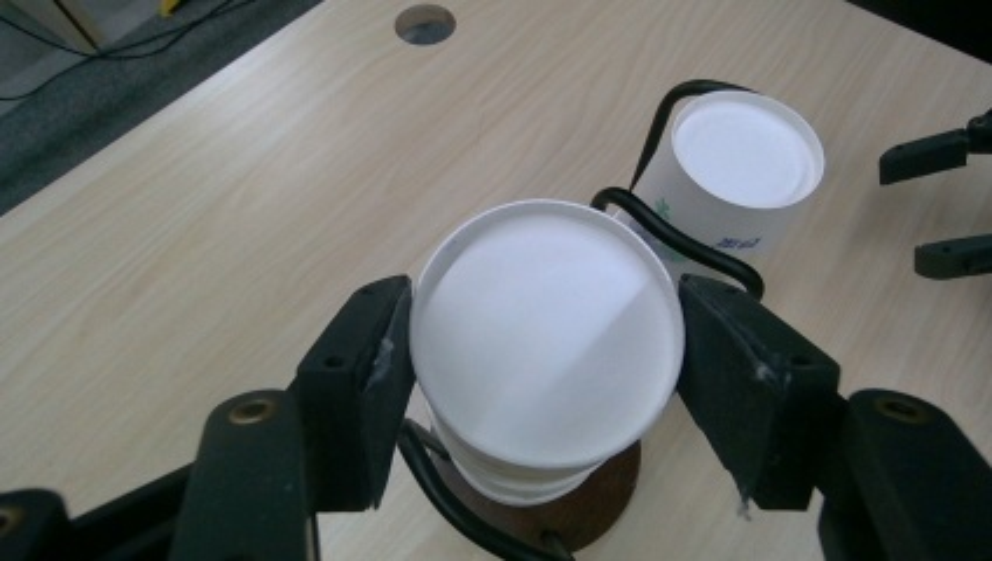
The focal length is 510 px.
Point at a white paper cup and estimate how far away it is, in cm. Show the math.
Position in the image: (548, 333)
Opposite edges: (433, 420), (654, 255)
Apparent size = √((654 - 433)² + (420 - 255)²) = 276 px
Actual size ≈ 5.1 cm
Distance = focal length · actual size / apparent size = 510 · 5.1 / 276 = 9.4 cm
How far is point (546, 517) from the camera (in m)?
0.245
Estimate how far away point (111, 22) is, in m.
1.268
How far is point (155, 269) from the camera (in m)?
0.310
